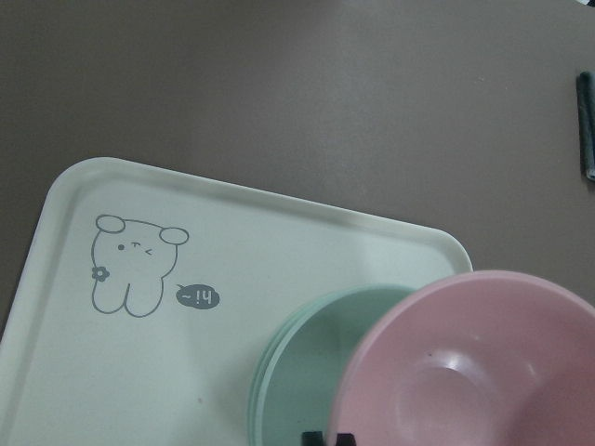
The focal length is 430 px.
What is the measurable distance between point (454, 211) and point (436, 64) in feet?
0.455

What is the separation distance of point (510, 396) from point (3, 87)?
1.172 ft

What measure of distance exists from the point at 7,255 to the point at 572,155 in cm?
47.4

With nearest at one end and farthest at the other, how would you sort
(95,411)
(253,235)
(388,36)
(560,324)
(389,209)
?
(560,324)
(95,411)
(253,235)
(389,209)
(388,36)

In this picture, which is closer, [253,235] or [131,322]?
[131,322]

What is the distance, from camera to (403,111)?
0.371 metres

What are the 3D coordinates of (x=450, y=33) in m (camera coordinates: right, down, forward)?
(0.144, -0.181, 0.407)

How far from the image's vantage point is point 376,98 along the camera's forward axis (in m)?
0.367

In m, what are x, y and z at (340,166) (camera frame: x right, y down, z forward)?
(0.034, -0.047, 0.343)

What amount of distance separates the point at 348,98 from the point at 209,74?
0.372ft

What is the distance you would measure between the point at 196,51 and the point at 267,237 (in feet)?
0.506

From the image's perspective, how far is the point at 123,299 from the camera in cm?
27.7

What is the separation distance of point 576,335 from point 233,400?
0.653ft

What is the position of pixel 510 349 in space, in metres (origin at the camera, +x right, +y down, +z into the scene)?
(0.100, 0.059, 0.204)

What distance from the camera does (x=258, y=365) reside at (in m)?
0.281

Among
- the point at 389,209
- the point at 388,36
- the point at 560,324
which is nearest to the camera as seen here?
the point at 560,324

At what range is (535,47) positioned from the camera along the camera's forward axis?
43.5 centimetres

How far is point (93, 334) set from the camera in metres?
0.268

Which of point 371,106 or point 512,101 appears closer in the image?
point 371,106

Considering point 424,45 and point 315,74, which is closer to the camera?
point 315,74

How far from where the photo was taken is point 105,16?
12.56 inches

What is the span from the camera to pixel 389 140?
0.361 metres

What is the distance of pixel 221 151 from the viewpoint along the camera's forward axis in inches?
12.55
